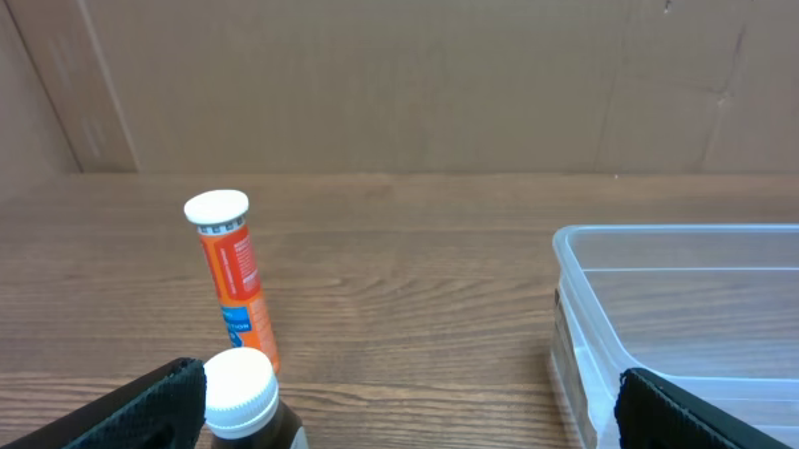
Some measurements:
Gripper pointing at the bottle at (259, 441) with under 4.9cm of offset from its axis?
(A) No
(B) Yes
(A)
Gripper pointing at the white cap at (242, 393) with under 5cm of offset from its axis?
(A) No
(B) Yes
(A)
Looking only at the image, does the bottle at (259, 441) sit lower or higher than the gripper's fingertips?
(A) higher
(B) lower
(B)
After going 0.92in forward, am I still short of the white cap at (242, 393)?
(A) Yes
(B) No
(A)
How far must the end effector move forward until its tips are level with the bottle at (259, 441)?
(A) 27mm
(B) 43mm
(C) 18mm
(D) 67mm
(B)
